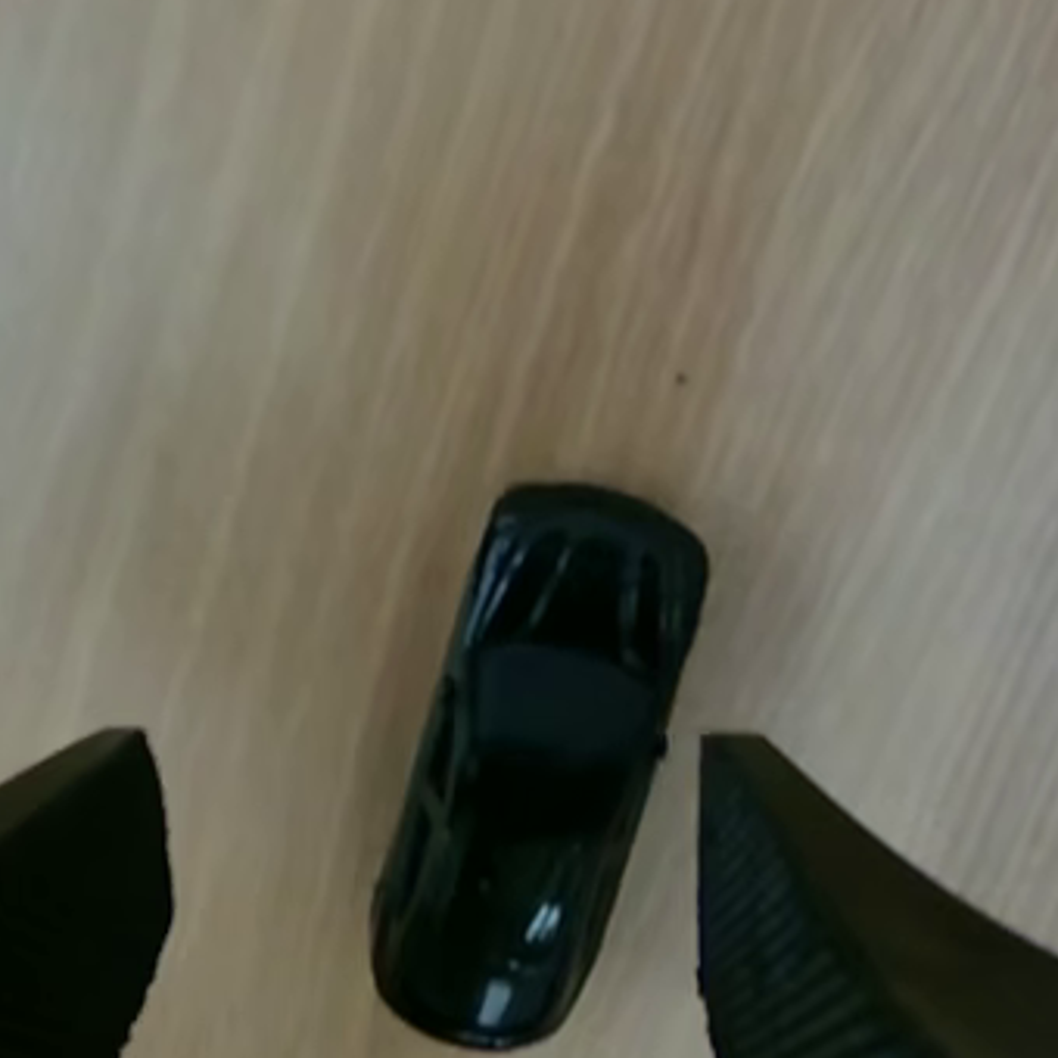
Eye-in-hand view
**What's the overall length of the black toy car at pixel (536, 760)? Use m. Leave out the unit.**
0.068

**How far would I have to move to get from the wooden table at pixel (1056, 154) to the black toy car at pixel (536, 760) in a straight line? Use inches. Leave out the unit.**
3.7

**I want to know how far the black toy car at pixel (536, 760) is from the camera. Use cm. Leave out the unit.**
13.6

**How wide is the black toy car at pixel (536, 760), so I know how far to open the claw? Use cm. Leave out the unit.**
2.7

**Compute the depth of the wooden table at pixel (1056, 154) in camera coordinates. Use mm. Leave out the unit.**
144

